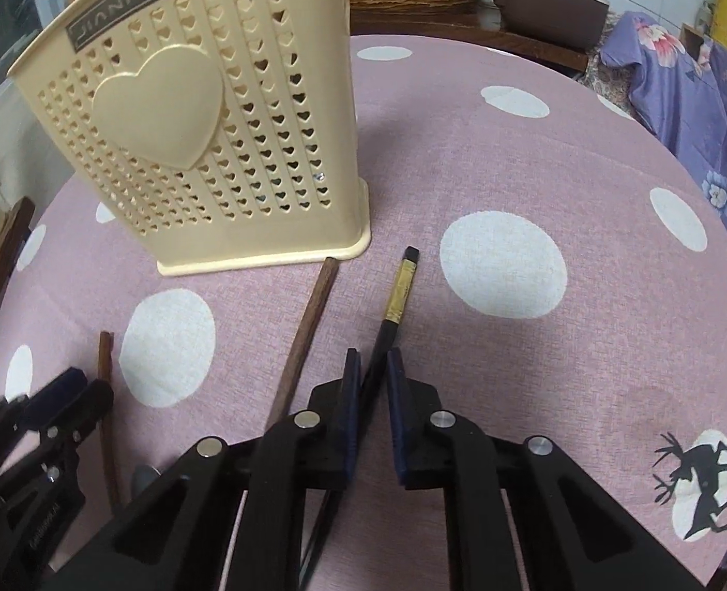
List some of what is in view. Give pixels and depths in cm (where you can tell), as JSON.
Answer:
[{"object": "gold band", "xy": [400, 289]}, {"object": "cream heart-pattern utensil holder", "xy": [191, 124], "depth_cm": 8.6}, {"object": "long brown chopstick", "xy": [305, 336], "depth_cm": 13.8}, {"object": "purple flowered cloth", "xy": [708, 113]}]

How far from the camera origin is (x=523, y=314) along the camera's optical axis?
0.447 feet

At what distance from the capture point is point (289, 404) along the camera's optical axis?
127 mm

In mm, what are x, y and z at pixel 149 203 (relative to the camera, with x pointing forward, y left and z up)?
(121, 102, 42)

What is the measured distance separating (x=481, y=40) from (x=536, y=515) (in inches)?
25.96

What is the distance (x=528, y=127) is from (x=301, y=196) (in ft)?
0.688

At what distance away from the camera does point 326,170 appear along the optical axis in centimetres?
11.3

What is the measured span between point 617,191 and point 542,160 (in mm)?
66

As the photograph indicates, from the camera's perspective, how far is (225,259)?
0.161 meters

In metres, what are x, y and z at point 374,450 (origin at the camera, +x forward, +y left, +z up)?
(0.114, -0.004, -0.061)

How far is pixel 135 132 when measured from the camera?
83 mm

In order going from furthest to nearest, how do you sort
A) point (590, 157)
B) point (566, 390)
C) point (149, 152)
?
point (590, 157)
point (566, 390)
point (149, 152)

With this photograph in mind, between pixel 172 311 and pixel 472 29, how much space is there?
632mm

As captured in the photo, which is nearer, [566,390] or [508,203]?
[566,390]

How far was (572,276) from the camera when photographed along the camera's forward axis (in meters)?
0.142

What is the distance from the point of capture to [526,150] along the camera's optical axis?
19.6cm

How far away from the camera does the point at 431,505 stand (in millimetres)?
101

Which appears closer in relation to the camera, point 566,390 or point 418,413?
point 418,413
